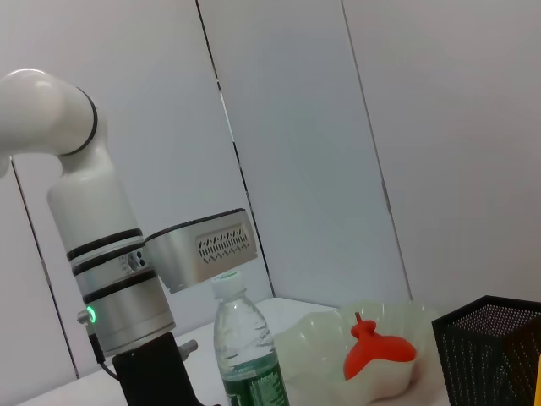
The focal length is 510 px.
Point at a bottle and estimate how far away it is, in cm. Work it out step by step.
Position in the image: (247, 357)
Opposite edges: (215, 349), (271, 335)
Apparent size = √((271 − 215)² + (349 − 335)²) = 58 px
True size ≈ 5.9 cm
Distance = focal length × true size ÷ apparent size = 510 × 5.9 ÷ 58 = 51.9 cm
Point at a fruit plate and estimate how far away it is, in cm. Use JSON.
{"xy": [314, 347], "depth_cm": 66.6}
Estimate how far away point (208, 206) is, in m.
1.026
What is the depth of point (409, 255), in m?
0.715
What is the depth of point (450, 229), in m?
0.641
